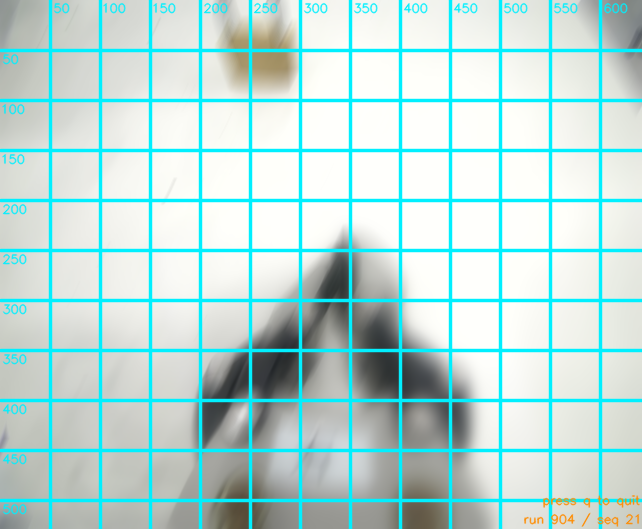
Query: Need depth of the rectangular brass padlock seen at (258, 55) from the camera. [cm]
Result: 15.7 centimeters
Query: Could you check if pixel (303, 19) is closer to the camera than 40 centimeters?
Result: yep
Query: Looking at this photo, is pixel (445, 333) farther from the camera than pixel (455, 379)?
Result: yep
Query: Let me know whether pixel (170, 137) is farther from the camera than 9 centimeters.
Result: yep
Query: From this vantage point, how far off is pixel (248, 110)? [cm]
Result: 17.0 centimeters
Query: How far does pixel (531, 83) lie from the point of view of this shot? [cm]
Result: 18.9 centimeters
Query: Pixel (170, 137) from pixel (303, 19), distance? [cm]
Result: 14.7 centimeters
